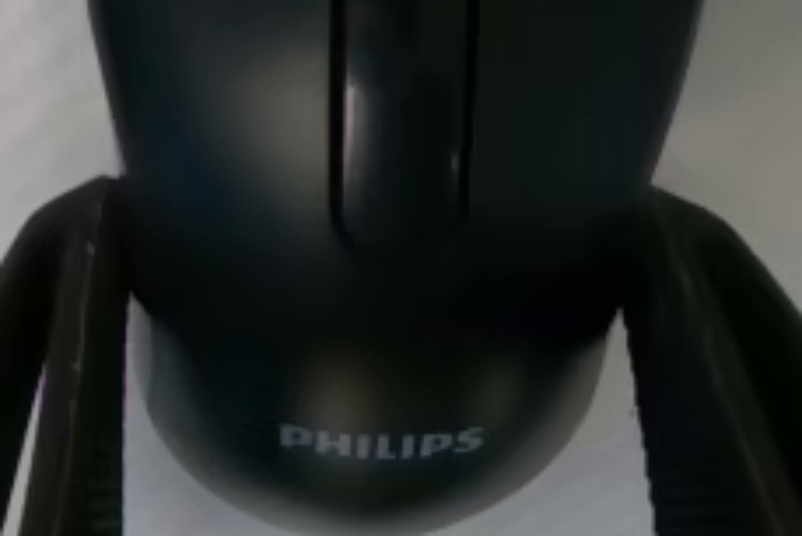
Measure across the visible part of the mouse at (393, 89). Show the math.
Physical size: about 5.2 cm
Endpoints: (106, 89), (677, 89)
Size in the image = 677 - 106 = 571 px
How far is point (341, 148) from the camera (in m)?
0.10
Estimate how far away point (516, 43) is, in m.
0.10
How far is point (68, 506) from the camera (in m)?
0.08
